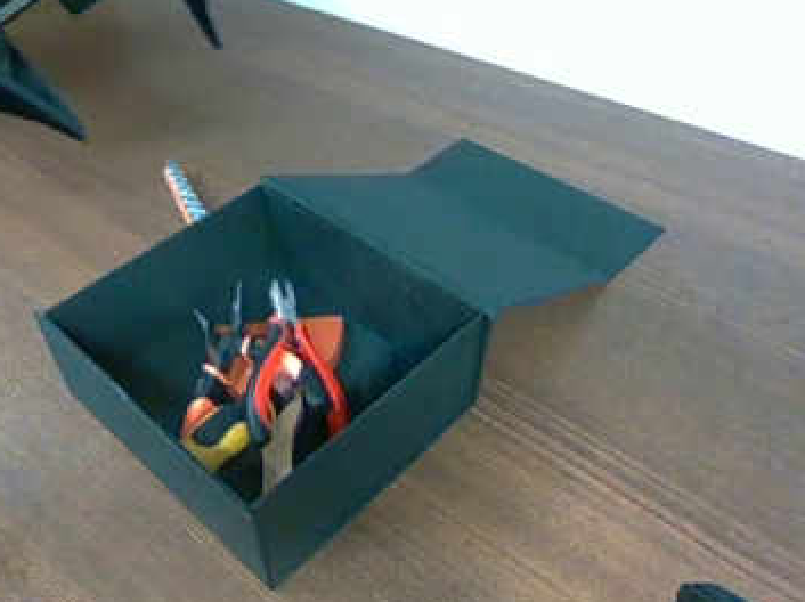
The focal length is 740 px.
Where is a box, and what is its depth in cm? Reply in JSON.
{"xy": [438, 245], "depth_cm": 50.1}
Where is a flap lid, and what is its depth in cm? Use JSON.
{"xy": [509, 236], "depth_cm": 57.8}
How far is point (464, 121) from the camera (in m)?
0.71
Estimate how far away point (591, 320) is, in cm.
52.5
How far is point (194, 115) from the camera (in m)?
0.75
